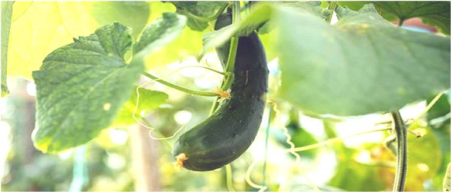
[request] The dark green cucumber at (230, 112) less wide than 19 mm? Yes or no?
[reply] no
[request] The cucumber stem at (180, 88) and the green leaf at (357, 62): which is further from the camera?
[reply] the cucumber stem
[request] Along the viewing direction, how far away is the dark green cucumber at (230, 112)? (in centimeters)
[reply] about 72.5 cm
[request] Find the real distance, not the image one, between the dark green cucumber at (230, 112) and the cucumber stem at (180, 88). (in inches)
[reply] about 2.7 in
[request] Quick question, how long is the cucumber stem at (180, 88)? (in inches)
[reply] about 2.7 in
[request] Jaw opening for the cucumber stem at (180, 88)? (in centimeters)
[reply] about 0.3 cm
